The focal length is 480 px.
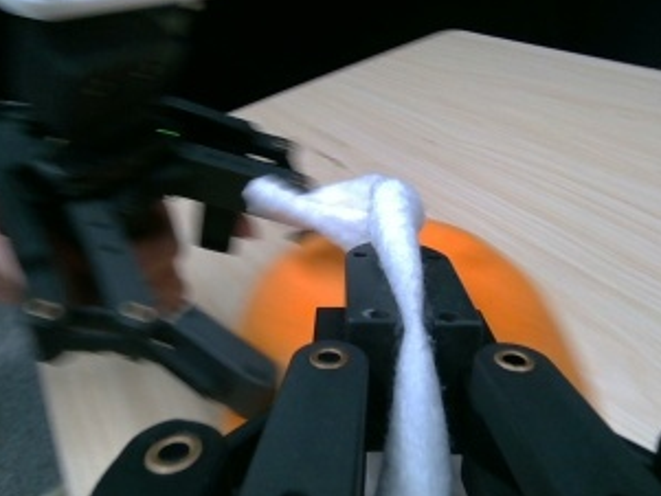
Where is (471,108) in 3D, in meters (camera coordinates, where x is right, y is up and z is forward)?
(0.139, 0.138, 0.467)

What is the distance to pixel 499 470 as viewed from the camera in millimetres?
63

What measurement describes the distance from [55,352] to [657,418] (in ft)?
0.78

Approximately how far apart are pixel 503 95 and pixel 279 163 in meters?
0.37

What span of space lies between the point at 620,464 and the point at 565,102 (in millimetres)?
475

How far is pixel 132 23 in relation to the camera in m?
0.15

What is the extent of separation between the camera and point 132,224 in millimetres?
184

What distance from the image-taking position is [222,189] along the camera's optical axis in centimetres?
17.8

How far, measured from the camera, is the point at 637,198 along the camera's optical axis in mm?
324

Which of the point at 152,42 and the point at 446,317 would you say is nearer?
the point at 446,317

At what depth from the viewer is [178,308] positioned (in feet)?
0.43

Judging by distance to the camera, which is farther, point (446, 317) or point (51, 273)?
point (51, 273)

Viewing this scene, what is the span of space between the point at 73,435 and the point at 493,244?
267mm

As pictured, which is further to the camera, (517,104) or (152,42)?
(517,104)

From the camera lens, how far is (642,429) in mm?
204

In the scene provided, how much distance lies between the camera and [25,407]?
1.14 meters

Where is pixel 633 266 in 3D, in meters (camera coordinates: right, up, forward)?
(0.180, -0.011, 0.277)
